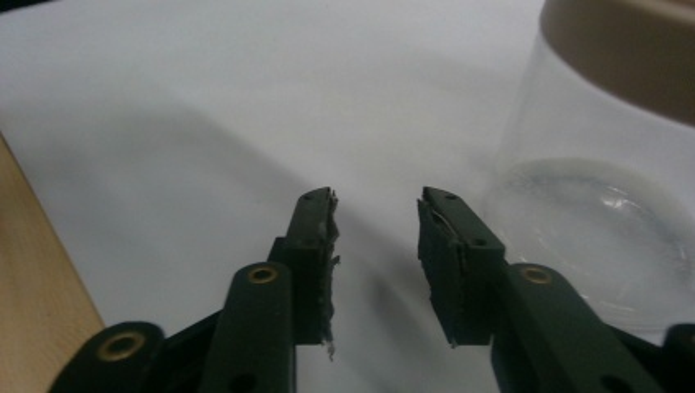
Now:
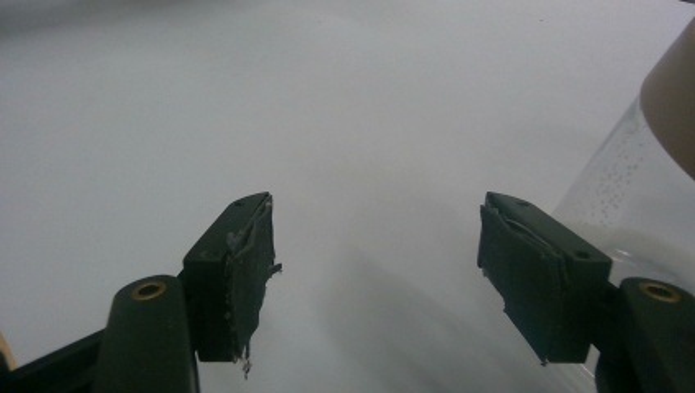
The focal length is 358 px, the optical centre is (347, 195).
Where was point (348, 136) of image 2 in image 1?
[341, 93]
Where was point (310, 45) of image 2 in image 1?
[314, 19]
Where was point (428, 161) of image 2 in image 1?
[412, 110]
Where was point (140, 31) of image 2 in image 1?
[164, 16]
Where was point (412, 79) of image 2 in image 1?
[405, 44]
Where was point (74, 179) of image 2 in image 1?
[108, 132]
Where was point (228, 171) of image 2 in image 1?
[235, 122]
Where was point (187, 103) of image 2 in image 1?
[203, 72]
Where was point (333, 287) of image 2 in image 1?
hidden
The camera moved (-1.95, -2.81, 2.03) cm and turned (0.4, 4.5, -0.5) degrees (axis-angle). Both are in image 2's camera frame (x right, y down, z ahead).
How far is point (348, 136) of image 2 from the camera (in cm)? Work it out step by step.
Match in image 1: (341, 93)
Lens distortion: small
With the camera's turn undone = (341, 93) rotated by (-0.4, -4.5, 0.5) degrees = (314, 95)
Parallax in y = 95 − 136 = -41 px
Pixels from centre = 95 − 195 = -100 px
Depth = (focal length × move down − pixels from centre × move ahead) ÷ parallax = (358 × (-2.81) − (-100) × 2.03) ÷ (-41) = (-1005.98 − (-203)) ÷ (-41) = -802.98 ÷ (-41) = 19.6 cm
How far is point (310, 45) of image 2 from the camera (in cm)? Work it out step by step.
Match in image 1: (314, 19)
Lens distortion: small
With the camera's turn undone = (314, 19) rotated by (-0.4, -4.5, 0.5) degrees = (287, 20)
Parallax in y = 20 − 45 = -25 px
Pixels from centre = 20 − 195 = -175 px
Depth = (focal length × move down − pixels from centre × move ahead) ÷ parallax = (358 × (-2.81) − (-175) × 2.03) ÷ (-25) = (-1005.98 − (-355.25)) ÷ (-25) = -650.73 ÷ (-25) = 26.0 cm
